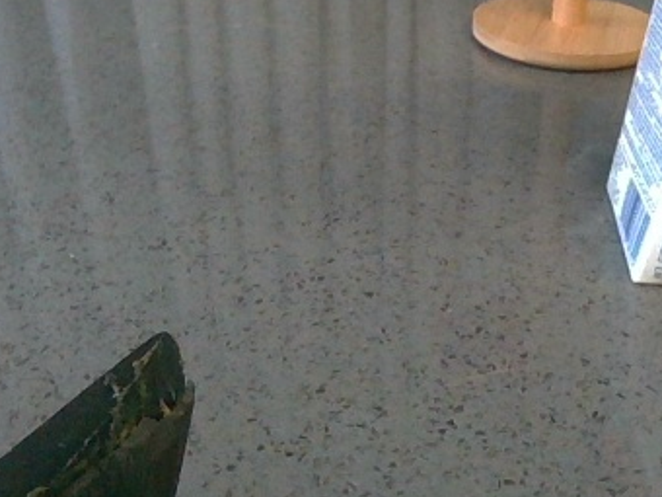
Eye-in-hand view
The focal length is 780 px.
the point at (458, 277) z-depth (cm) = 29.2
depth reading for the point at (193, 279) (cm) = 29.6
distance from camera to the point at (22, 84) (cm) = 45.4
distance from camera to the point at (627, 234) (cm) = 29.9
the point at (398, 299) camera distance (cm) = 28.2
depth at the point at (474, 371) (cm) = 25.0
